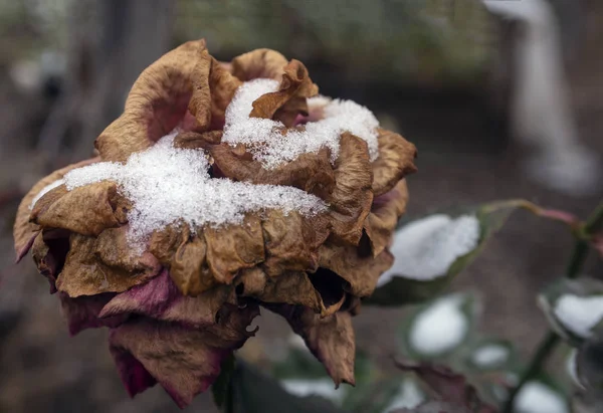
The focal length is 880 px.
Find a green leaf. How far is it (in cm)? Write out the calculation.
Location: (449, 271)
Endpoints: (369, 303), (516, 201)
Size in the image = sqrt((516 - 369)^2 + (303 - 201)^2) = 179 px
Actual size: about 4.6 cm
Depth = focal length * actual size / size in the image = 880 * 4.6 / 179 = 22.6 cm
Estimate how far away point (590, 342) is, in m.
0.23
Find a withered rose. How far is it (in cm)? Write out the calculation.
Location: (222, 218)
Endpoints: (50, 284), (412, 146)
Size in the image = sqrt((412 - 50)^2 + (284 - 146)^2) = 387 px
Actual size: about 7.5 cm
Depth = focal length * actual size / size in the image = 880 * 7.5 / 387 = 17.1 cm
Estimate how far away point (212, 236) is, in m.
0.16
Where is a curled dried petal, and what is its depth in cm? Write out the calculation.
Location: (170, 302)
Endpoints: (108, 301), (233, 301)
Size in the image = 233 - 108 = 125 px
Actual size: about 2.3 cm
Depth = focal length * actual size / size in the image = 880 * 2.3 / 125 = 16.2 cm
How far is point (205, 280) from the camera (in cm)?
16.0
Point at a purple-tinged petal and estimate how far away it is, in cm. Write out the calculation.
Location: (178, 352)
Endpoints: (118, 366), (253, 334)
Size in the image = sqrt((253 - 118)^2 + (366 - 334)^2) = 139 px
Actual size: about 2.7 cm
Depth = focal length * actual size / size in the image = 880 * 2.7 / 139 = 17.1 cm
